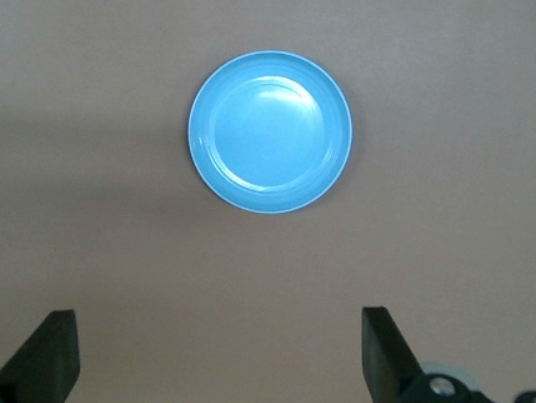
(1) Looking at the blue plate, how wide is it (meters)?
Solution: 0.196 m.
(2) Tell me the distance between the camera and the blue plate. Answer in meters.
Solution: 0.601 m.
